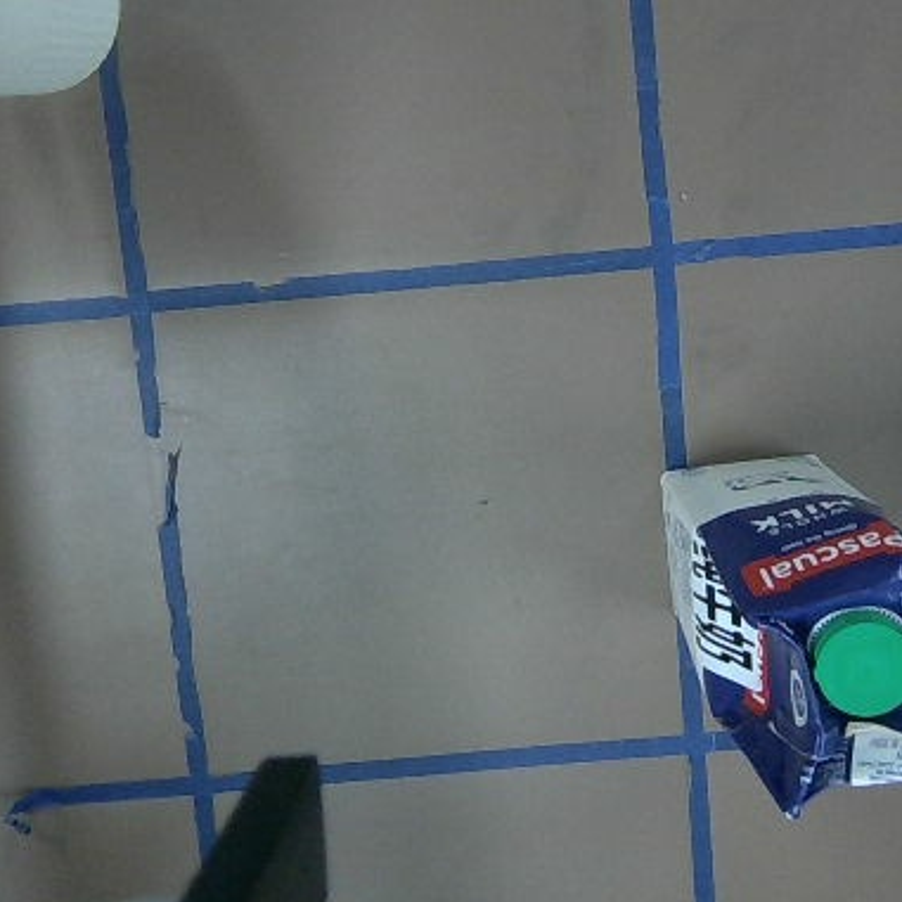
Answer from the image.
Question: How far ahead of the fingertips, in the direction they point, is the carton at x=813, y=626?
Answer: It's 7.2 inches.

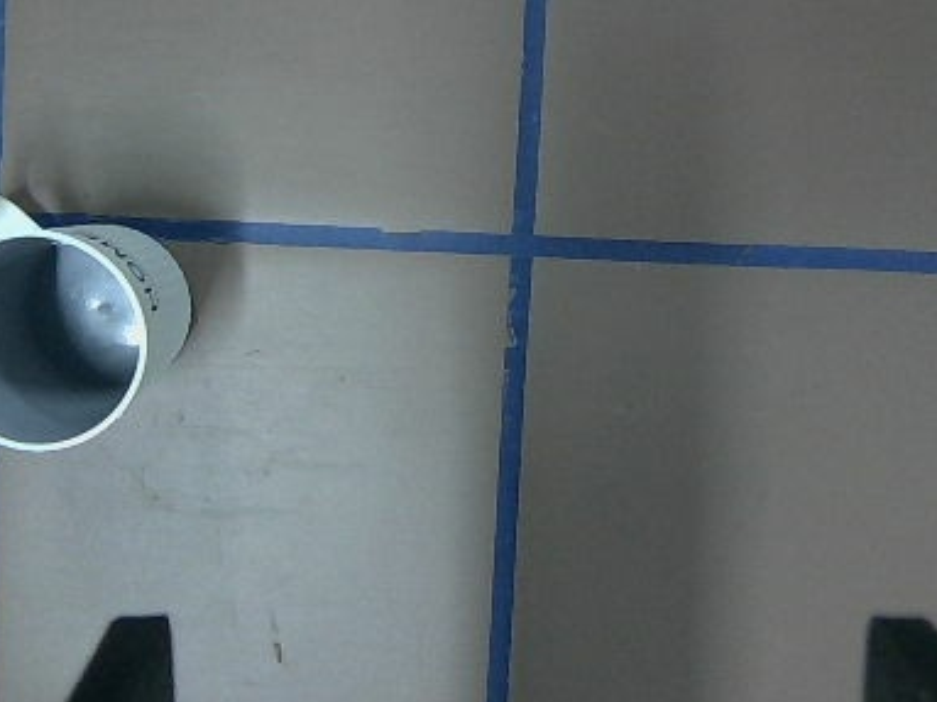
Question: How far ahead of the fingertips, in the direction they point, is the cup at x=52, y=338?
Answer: It's 14.2 inches.

